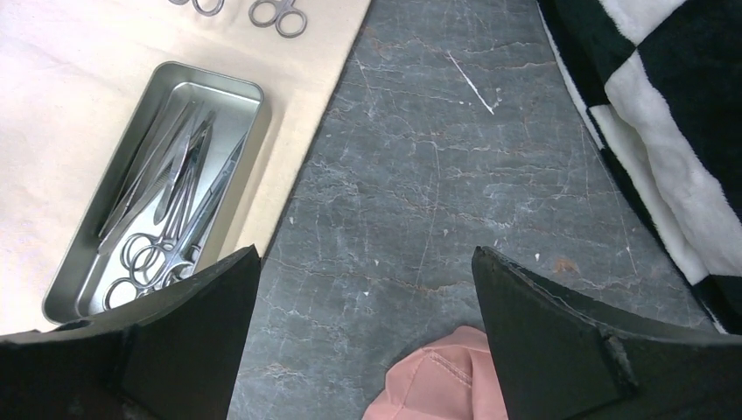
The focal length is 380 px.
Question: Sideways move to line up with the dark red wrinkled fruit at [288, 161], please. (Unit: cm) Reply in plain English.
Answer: The camera can't see the dark red wrinkled fruit from here.

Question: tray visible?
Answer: Yes

